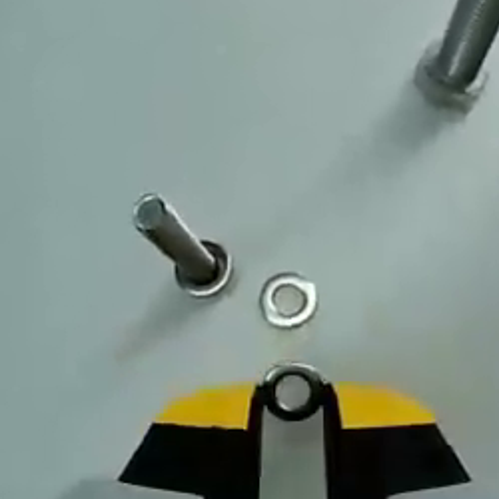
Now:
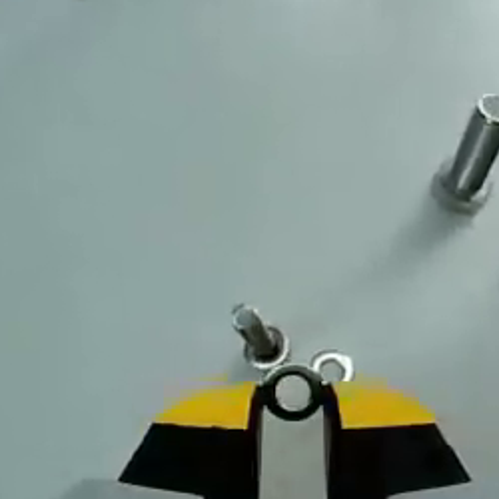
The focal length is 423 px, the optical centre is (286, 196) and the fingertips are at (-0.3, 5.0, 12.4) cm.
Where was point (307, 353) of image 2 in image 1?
[257, 277]
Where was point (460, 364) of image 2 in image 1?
[454, 290]
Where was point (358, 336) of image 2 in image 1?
[329, 254]
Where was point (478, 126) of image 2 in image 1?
out of view
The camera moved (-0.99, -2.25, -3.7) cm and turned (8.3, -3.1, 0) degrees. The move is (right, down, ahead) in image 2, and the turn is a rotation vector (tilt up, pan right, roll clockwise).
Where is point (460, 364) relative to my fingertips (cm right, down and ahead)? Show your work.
In image 1: (454, 290)
Lens distortion: too large to triangulate
Depth: about 17.2 cm
Right of the camera: about 8.0 cm
Down from the camera: about 7.7 cm
From the fingertips = (right, down, depth) - fingertips = (8.0, 7.7, 17.2) - (-0.3, 5.0, 12.4) = (8.3, 2.7, 4.8) cm
Between the fingers? no
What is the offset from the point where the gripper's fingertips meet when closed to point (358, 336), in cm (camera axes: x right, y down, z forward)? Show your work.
In image 1: (329, 254)
Lens distortion: too large to triangulate
Depth: about 18.5 cm
Right of the camera: about 3.3 cm
Down from the camera: about 6.4 cm
From the fingertips = (right, down, depth) - fingertips = (3.3, 6.4, 18.5) - (-0.3, 5.0, 12.4) = (3.6, 1.4, 6.1) cm
Between the fingers? no
